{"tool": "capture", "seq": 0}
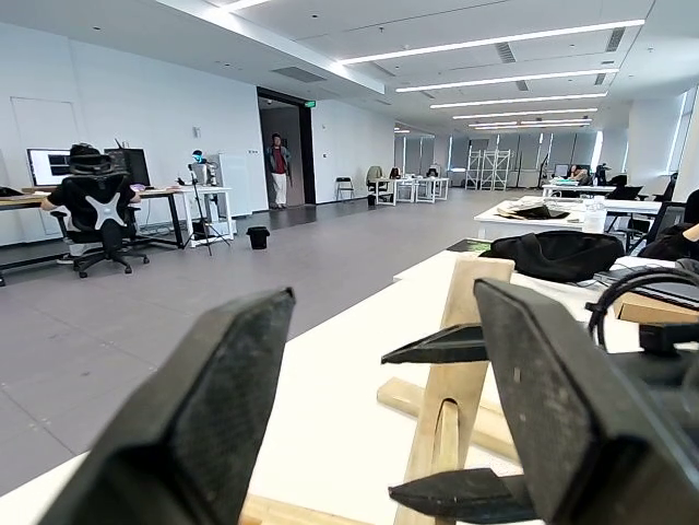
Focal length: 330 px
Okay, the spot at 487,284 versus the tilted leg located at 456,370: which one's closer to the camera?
It's the spot at 487,284.
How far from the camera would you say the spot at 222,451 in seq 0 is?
That's 2.4 inches.
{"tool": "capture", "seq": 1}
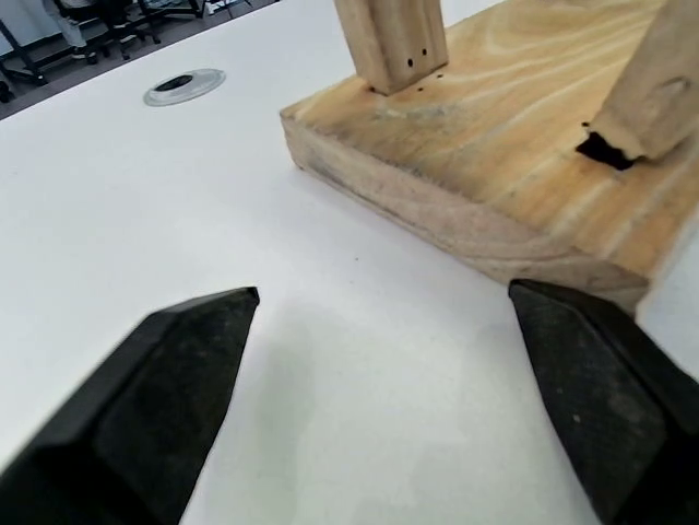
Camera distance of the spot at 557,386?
The camera is 2.8 inches from the spot at 557,386.
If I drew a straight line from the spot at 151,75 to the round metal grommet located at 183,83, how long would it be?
That's roughly 2.3 inches.
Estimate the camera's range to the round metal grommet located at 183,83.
That's 10.7 inches.
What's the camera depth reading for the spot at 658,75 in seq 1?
I'd say 3.1 inches.
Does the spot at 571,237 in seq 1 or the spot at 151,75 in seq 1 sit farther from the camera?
The spot at 151,75 in seq 1 is further away.
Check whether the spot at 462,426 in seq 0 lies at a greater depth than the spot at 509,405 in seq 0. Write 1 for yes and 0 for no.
1
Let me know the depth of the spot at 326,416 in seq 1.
I'd estimate 3.7 inches.
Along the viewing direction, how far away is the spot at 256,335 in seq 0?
It's about 2.9 inches away.
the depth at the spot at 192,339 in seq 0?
It's roughly 2.6 inches from the lens.
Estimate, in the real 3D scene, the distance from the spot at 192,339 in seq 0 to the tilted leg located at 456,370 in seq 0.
Approximately 5.9 inches.
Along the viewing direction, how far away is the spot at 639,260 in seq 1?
Maybe 3.0 inches.
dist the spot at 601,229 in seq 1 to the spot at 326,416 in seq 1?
Just about 3.4 inches.
